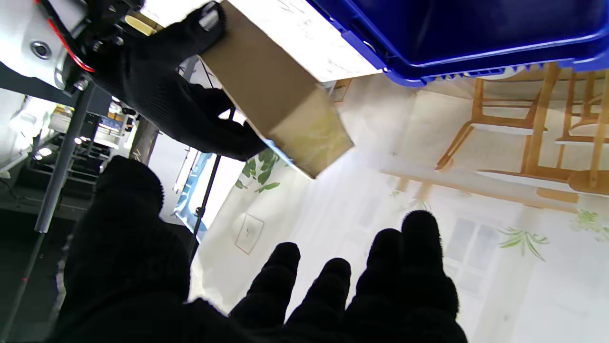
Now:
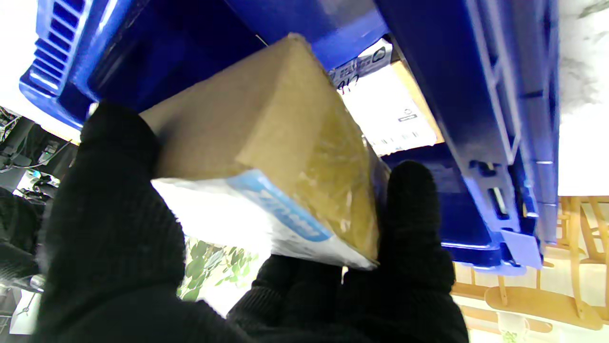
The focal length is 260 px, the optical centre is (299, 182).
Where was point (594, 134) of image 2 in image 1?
out of view
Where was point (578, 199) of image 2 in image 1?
out of view
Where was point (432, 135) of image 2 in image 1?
out of view
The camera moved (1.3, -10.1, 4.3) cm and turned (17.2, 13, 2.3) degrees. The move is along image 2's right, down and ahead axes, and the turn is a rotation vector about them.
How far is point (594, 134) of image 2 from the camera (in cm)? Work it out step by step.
Same point in image 1: out of view, so can't triangulate
Depth ≈ 23.6 cm
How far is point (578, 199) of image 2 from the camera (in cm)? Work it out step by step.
Same point in image 1: out of view, so can't triangulate
Depth ≈ 53.9 cm
